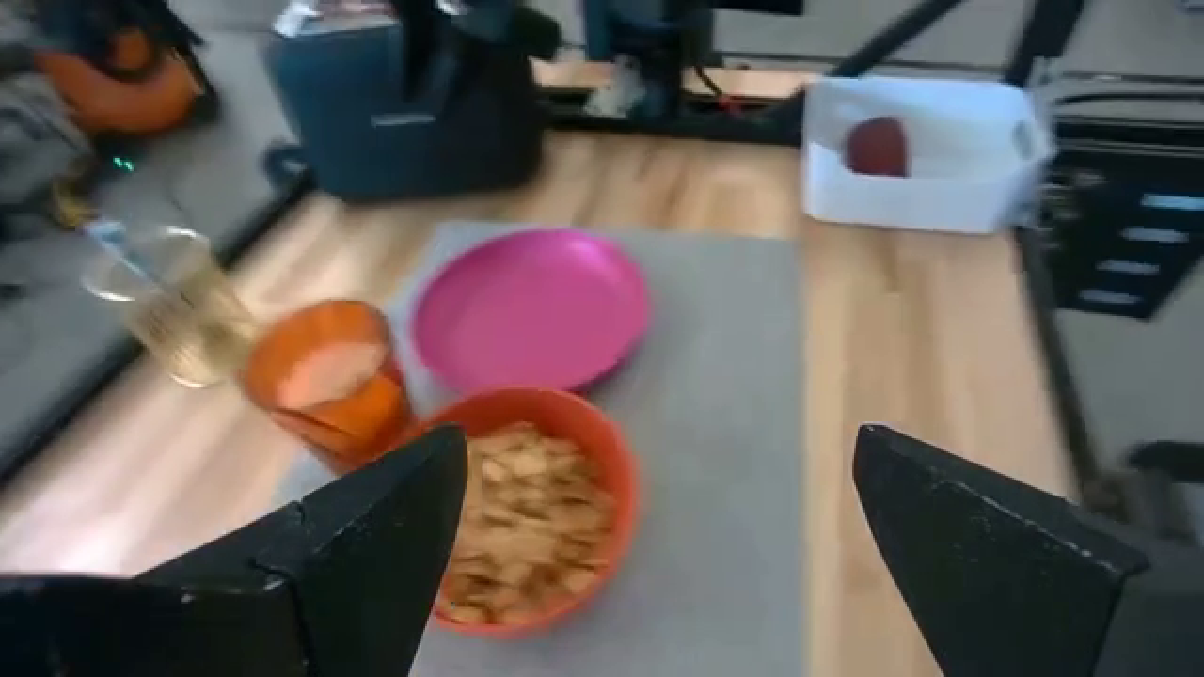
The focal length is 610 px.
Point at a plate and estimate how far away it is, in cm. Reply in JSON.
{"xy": [533, 311], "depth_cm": 52.6}
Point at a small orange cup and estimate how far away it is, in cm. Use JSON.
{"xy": [348, 416], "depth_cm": 35.2}
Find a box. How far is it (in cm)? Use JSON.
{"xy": [981, 143], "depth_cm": 59.7}
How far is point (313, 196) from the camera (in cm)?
68.1
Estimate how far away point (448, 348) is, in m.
0.500
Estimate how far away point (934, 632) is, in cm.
8.6
